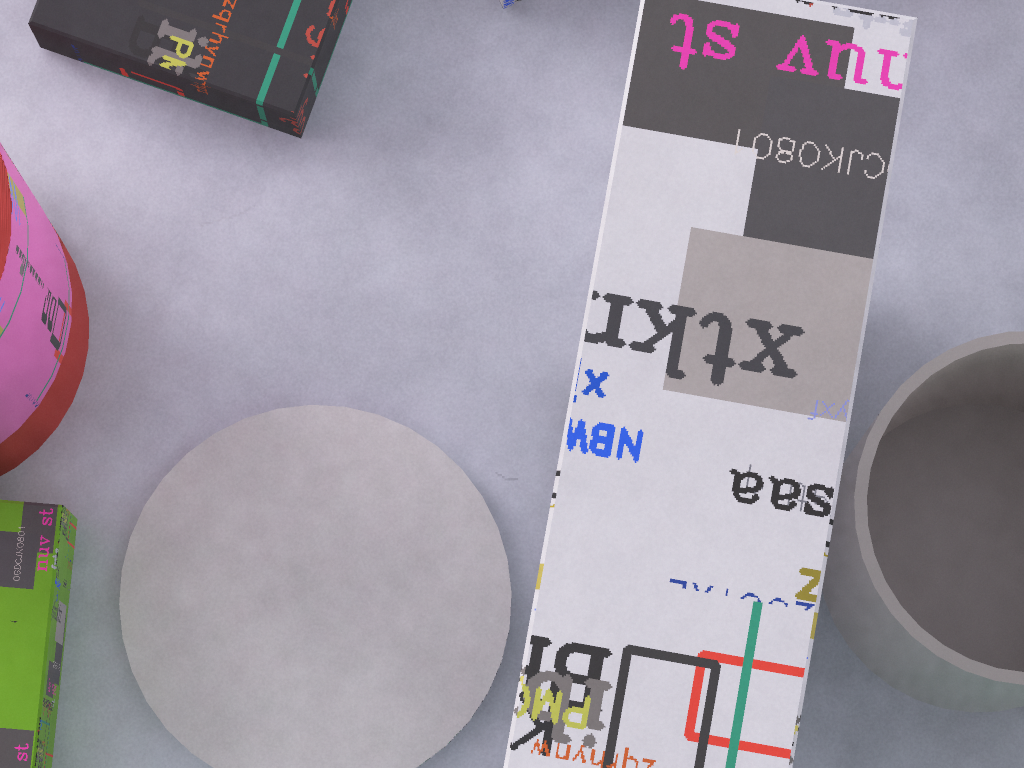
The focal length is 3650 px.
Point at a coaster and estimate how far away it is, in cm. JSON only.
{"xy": [315, 594], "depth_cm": 95.6}
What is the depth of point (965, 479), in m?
0.961
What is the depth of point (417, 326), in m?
0.971
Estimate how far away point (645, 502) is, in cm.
69.2
